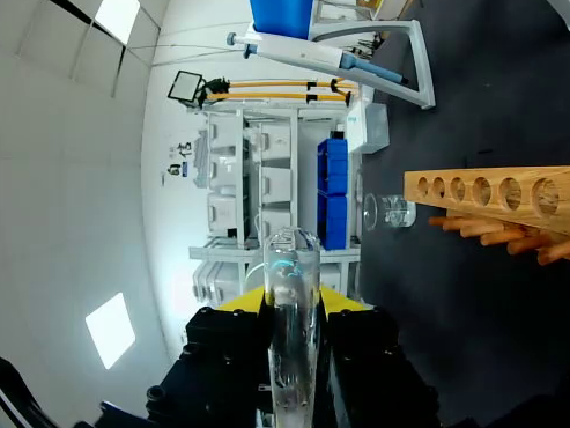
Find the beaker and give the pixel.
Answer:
(387, 211)

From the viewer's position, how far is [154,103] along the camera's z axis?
7.439 ft

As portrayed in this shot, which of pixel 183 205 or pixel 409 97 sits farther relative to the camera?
pixel 183 205

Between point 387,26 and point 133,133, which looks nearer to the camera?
point 387,26

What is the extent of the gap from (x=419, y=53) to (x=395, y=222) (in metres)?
0.294

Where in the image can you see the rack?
[520,201]

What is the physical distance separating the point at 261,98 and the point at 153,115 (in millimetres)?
1467

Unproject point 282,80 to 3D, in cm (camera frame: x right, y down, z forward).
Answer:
(-3.3, -134.2, 220.2)

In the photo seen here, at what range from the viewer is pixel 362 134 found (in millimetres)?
495

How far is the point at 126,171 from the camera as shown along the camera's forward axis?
2.110m

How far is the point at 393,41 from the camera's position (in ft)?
1.247

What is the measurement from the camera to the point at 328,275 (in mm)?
1959

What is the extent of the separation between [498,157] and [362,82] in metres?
0.218

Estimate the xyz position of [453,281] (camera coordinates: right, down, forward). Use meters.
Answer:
(0.232, 0.098, 0.270)

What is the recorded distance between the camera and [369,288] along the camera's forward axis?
652 millimetres

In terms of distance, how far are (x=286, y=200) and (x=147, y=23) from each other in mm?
2665

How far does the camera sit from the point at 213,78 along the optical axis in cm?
222.2

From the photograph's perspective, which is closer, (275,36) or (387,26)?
(275,36)

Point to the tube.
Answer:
(294, 265)

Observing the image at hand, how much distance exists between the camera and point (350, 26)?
27.9 cm
